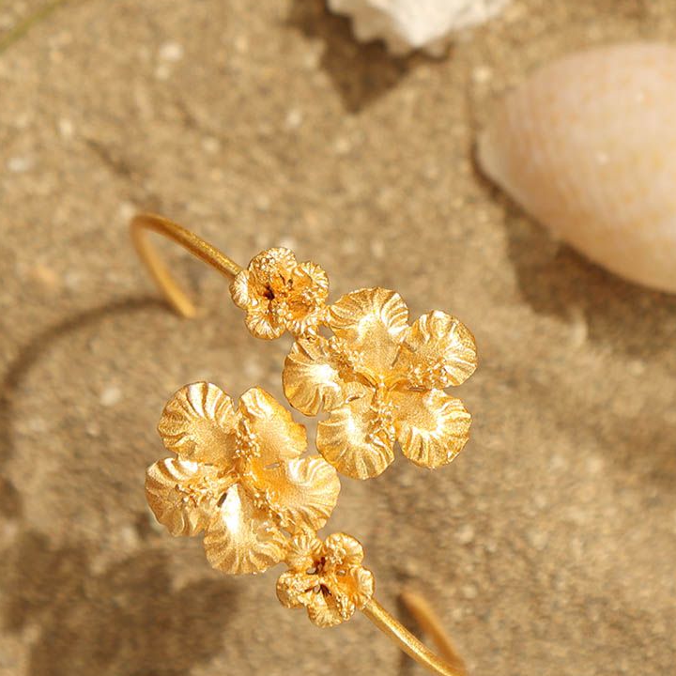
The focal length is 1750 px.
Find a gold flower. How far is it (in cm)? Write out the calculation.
Location: (238, 476)
Edges: (168, 402), (292, 537)
Size in pixels = √((292 − 168)² + (537 − 402)²) = 183 px
True size ≈ 1.9 cm
Depth = focal length × true size ÷ size in pixels = 1750 × 1.9 ÷ 183 = 18.2 cm
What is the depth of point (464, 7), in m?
0.218
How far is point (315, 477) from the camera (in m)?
0.179
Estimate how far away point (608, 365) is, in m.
0.221
